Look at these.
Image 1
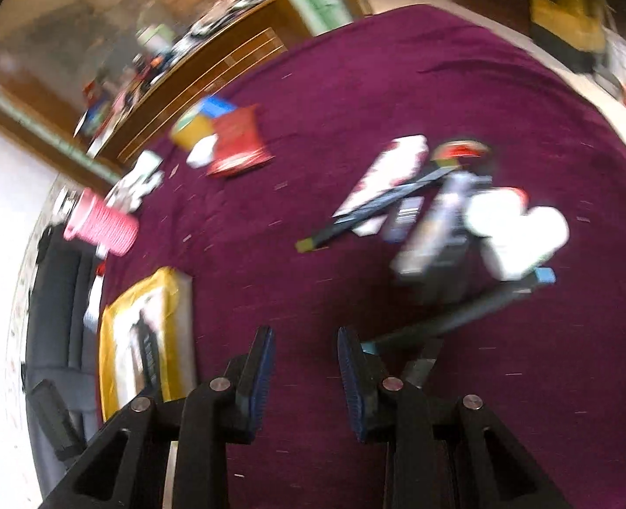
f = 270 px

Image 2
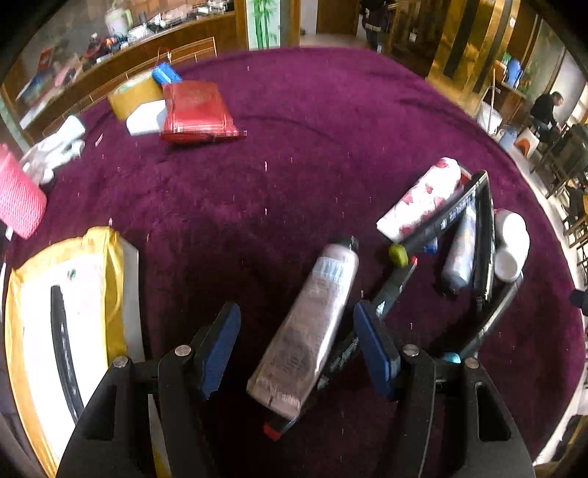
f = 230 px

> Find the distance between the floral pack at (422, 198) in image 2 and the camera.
roughly 153 mm
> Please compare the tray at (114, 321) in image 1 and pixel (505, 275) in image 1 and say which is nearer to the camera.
pixel (505, 275) in image 1
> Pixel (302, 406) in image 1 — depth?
roughly 191 mm
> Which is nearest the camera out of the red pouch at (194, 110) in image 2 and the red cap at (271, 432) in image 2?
the red cap
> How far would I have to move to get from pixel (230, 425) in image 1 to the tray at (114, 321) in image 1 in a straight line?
roughly 389 mm
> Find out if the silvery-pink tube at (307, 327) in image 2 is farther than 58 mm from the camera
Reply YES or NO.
YES
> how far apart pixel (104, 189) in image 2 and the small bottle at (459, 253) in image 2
roughly 337 mm
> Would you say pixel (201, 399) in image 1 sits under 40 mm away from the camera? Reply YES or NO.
NO
